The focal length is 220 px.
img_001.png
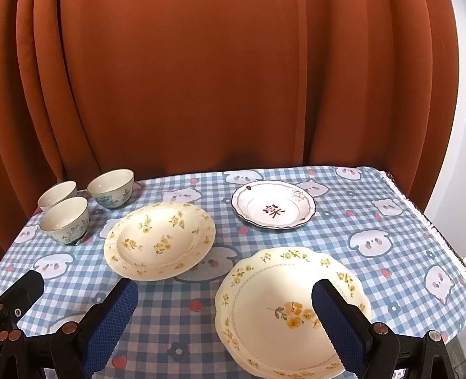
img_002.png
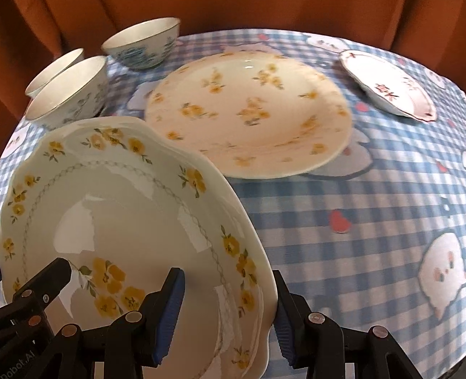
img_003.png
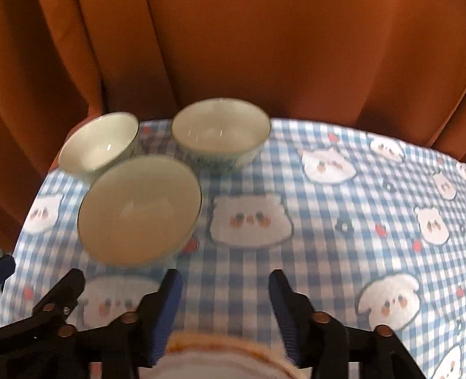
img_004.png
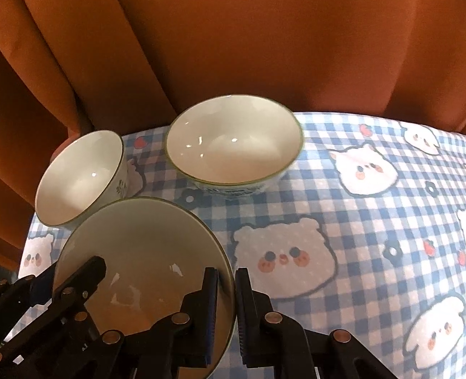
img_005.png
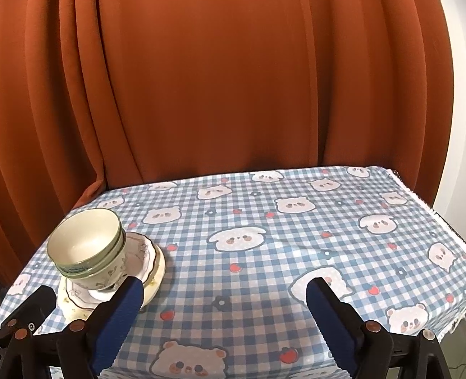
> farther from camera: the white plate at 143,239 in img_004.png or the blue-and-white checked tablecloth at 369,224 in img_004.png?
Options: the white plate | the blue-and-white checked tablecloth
the blue-and-white checked tablecloth
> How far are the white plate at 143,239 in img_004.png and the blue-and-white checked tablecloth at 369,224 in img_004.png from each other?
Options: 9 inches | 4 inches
9 inches
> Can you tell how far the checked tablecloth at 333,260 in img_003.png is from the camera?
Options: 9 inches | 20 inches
9 inches
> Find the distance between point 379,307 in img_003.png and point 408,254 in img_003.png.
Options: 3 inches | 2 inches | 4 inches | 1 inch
4 inches
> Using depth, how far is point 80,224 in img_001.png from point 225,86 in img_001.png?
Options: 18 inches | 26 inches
18 inches
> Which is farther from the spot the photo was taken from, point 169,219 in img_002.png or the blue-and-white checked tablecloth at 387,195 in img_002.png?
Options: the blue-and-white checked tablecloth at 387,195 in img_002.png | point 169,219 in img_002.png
the blue-and-white checked tablecloth at 387,195 in img_002.png
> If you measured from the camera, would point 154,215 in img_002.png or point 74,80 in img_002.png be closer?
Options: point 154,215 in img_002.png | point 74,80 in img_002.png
point 154,215 in img_002.png
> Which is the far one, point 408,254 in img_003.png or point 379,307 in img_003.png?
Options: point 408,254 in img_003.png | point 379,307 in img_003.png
point 408,254 in img_003.png
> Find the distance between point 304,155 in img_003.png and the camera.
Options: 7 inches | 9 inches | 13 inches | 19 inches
13 inches
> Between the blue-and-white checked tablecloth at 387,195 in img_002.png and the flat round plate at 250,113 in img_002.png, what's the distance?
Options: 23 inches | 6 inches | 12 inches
6 inches
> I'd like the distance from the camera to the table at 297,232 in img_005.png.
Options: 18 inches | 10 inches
18 inches
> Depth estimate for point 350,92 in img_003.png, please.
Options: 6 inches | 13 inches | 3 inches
13 inches
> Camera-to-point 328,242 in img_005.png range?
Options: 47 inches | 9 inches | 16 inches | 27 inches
16 inches
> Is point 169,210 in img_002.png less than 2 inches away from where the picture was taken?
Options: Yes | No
No
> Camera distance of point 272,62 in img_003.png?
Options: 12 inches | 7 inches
12 inches
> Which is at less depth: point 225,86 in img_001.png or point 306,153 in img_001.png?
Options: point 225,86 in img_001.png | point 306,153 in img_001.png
point 225,86 in img_001.png
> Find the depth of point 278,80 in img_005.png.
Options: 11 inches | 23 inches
23 inches
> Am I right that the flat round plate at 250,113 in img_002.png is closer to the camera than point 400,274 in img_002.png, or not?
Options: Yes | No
No
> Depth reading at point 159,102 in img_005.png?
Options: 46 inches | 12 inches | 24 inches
24 inches
